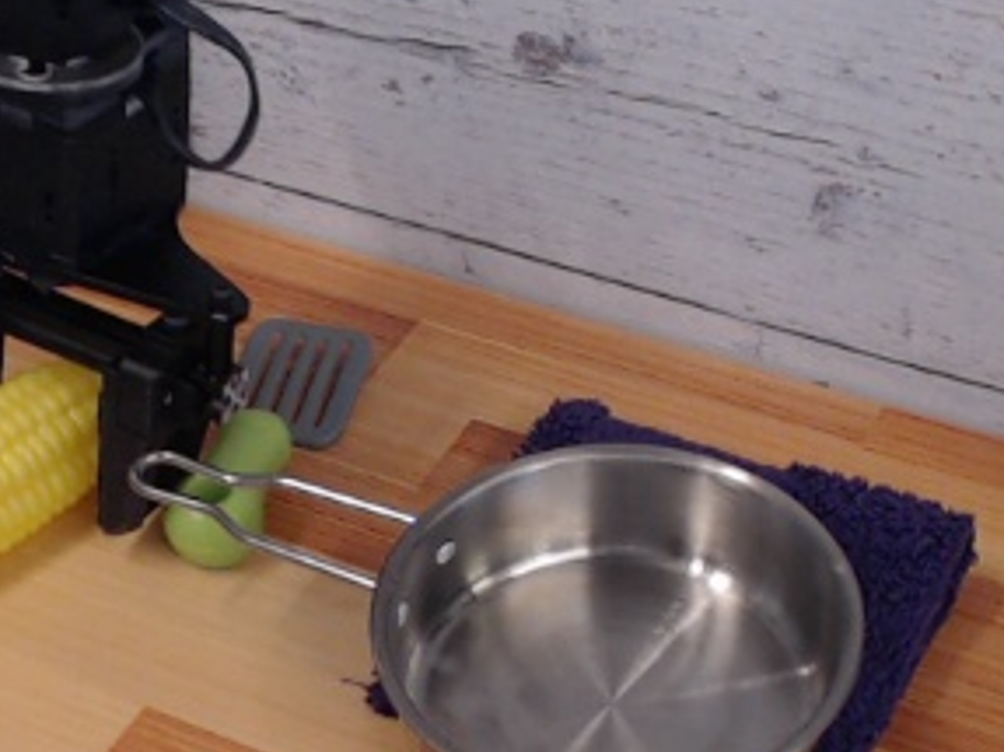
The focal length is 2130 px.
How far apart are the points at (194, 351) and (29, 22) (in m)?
0.078
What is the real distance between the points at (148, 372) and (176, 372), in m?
0.007
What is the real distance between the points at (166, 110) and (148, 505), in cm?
8.9
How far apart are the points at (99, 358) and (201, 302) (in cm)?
3.6
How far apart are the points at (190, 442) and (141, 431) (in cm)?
3.0
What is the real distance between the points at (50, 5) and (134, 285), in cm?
6.2
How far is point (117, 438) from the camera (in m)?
0.479
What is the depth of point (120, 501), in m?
0.492
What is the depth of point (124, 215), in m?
0.473
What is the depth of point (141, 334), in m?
0.478
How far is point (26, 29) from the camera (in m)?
0.431
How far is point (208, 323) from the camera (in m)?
0.457
